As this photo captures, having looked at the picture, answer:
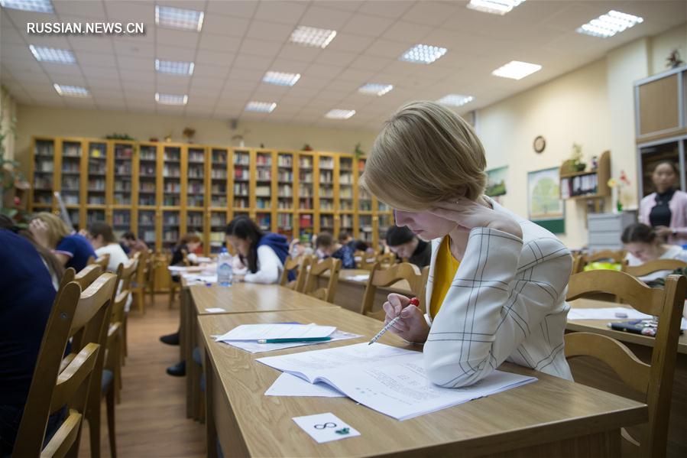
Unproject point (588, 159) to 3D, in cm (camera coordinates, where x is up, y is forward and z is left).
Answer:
(113, 754, -397)

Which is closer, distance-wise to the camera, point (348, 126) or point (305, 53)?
point (305, 53)

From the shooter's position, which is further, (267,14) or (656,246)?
(267,14)

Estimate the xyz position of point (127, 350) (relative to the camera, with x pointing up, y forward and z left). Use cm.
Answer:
(-108, 412, 192)

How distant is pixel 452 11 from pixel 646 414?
5832 millimetres

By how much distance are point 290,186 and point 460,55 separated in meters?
4.99

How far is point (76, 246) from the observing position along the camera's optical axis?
3.41 meters

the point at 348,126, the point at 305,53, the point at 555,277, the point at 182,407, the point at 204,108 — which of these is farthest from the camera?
the point at 348,126

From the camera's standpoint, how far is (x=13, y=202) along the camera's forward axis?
8.14 metres

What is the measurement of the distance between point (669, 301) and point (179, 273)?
4.12 m

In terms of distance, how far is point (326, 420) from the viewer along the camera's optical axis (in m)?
0.62

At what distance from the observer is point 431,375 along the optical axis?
76 centimetres

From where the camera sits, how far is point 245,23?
5.88 m

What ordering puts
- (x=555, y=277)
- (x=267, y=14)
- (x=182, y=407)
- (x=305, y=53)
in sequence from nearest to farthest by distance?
(x=555, y=277) < (x=182, y=407) < (x=267, y=14) < (x=305, y=53)

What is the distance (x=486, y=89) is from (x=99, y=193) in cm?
774

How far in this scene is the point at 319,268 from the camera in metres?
2.63

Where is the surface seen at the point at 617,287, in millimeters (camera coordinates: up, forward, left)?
(-147, 1176, -693)

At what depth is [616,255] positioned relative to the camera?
3.93 meters

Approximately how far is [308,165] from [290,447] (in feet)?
34.0

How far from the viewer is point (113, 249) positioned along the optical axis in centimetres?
429

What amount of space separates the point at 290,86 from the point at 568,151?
4.95m

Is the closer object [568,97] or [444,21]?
[444,21]

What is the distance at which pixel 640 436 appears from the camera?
0.96 m
